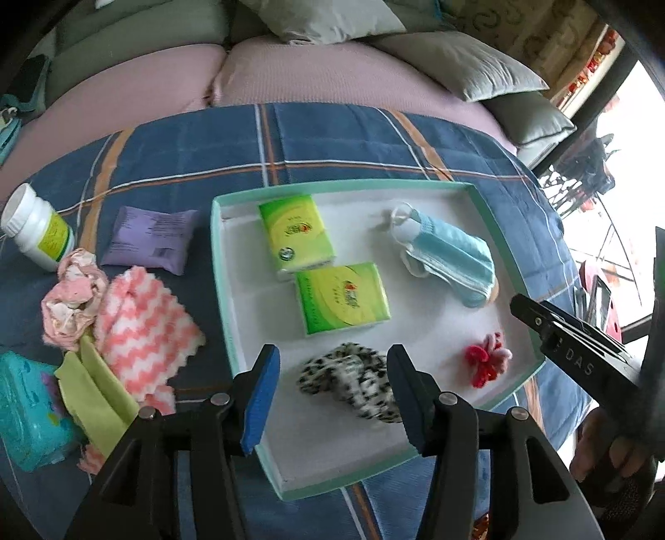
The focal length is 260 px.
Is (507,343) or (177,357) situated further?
(507,343)

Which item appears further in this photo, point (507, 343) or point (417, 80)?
point (417, 80)

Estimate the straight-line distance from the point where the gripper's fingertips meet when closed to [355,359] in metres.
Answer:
0.025

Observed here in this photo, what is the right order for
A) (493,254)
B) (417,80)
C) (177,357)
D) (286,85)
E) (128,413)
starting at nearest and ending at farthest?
(128,413)
(177,357)
(493,254)
(286,85)
(417,80)

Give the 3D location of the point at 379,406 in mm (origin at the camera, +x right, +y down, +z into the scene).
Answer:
(28, 69, 134)

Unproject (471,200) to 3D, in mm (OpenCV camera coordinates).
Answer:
(174, -107, 270)

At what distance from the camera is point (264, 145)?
0.821 ft

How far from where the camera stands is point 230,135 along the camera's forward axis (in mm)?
249

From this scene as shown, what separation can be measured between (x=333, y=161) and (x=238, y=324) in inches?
7.81

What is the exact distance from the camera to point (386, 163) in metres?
0.280

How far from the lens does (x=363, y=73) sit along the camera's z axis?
0.390 meters

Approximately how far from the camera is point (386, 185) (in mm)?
231

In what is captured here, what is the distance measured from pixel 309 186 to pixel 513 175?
382 millimetres

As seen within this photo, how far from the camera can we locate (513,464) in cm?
4.3

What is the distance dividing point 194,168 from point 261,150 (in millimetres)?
77

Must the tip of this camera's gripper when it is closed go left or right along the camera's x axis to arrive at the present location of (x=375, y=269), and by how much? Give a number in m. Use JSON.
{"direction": "right", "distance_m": 0.034}

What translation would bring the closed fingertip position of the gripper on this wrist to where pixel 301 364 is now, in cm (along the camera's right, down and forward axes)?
(-2.1, 2.3, 5.0)

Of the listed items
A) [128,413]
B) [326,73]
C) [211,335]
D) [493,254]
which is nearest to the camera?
[128,413]

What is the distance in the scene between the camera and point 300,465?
6.00 inches

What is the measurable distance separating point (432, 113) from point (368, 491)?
599 mm

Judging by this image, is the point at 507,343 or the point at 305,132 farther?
the point at 305,132

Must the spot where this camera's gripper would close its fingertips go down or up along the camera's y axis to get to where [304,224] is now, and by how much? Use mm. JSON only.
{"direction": "up", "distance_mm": 83}

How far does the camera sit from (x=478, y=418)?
0.206 ft

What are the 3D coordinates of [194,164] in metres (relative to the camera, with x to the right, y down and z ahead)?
(-0.146, -0.131, 0.224)

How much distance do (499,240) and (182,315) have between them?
32.6 centimetres

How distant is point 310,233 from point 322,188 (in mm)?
51

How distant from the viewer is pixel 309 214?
0.198 m
